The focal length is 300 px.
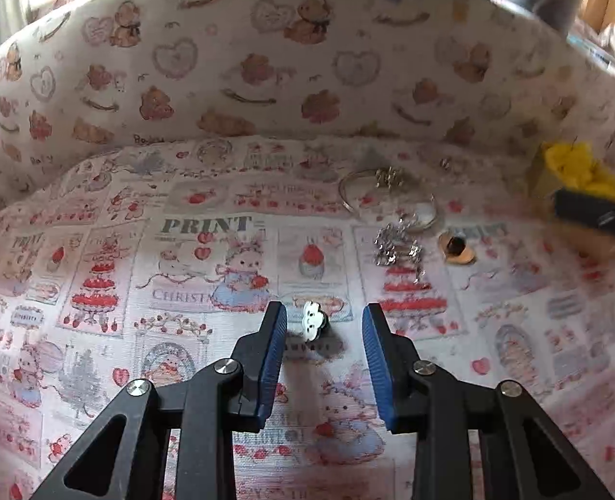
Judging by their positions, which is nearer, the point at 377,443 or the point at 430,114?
the point at 377,443

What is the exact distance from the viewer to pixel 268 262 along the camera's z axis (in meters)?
0.15

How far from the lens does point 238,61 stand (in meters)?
0.17

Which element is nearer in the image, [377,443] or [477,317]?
[377,443]

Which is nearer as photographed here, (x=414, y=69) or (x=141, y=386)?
(x=141, y=386)

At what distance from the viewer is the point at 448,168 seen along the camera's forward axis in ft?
0.71

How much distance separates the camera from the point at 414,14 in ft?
0.48

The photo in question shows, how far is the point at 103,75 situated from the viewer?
16.0cm

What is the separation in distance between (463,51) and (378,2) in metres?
0.08

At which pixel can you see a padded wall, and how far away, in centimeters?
[323, 71], 18.6 centimeters

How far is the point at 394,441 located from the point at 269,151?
197 mm

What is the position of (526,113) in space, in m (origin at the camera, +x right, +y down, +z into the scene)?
(0.211, -0.129, 0.205)

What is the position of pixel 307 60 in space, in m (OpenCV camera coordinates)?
(-0.001, -0.132, 0.177)

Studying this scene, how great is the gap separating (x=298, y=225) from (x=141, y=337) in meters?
0.10

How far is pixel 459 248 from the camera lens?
16.4cm

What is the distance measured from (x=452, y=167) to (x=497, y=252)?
0.284 feet

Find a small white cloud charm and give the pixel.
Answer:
(312,320)

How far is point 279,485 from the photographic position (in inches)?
3.49

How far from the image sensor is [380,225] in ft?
0.58
